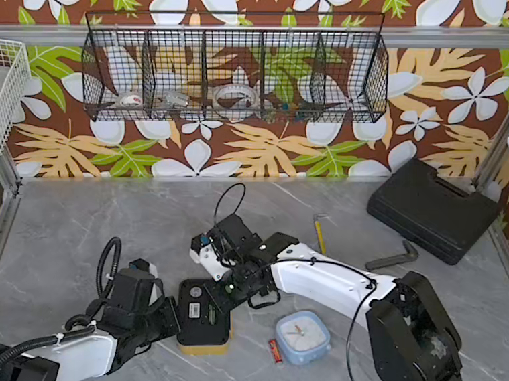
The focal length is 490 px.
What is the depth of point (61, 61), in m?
1.014
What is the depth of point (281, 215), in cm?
116.7
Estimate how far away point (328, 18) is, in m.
0.940
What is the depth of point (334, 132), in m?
1.164
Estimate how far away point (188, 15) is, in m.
0.935
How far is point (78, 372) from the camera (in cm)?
59.4
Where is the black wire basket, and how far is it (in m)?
(150, 63), 0.984 m
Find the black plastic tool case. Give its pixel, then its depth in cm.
(448, 218), 110.4 cm
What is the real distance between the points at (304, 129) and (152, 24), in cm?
41.7
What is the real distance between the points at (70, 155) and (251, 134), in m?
0.448
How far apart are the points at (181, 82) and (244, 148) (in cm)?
25.3
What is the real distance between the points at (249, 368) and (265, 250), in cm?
29.9
